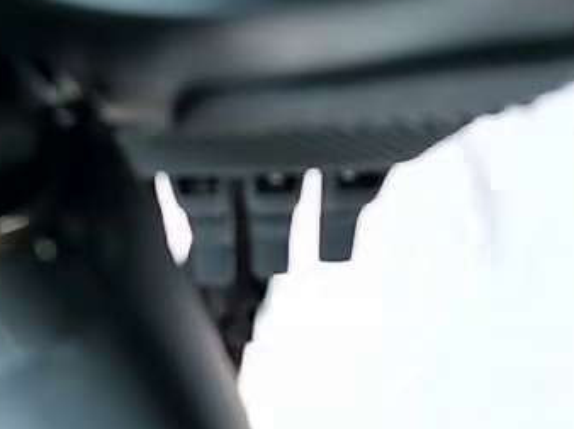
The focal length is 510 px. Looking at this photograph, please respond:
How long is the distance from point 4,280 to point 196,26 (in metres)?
0.03

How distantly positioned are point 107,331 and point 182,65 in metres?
0.03

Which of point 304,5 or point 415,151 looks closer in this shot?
point 304,5

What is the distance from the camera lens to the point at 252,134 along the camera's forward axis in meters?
0.07

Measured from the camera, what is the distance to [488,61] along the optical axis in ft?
0.20

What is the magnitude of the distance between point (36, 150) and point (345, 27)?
3.6cm

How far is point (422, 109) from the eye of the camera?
0.218 feet

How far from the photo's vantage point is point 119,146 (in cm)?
6.6

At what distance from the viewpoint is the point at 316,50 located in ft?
0.19

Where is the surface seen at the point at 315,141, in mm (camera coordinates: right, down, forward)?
(4, -10, 74)

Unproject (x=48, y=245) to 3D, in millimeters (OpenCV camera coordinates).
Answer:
(-26, 3, 56)

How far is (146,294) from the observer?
0.206ft

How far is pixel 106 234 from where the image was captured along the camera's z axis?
60 millimetres

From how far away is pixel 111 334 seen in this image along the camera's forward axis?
5.9cm

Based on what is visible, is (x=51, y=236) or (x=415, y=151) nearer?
(x=51, y=236)

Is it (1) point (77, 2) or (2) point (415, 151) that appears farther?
(2) point (415, 151)

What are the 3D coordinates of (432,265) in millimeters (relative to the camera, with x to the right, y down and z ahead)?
(97, 35, 345)

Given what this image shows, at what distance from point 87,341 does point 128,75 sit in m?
0.03

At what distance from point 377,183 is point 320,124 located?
0.05 metres

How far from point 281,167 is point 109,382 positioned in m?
0.04

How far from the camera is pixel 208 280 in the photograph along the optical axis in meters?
0.13
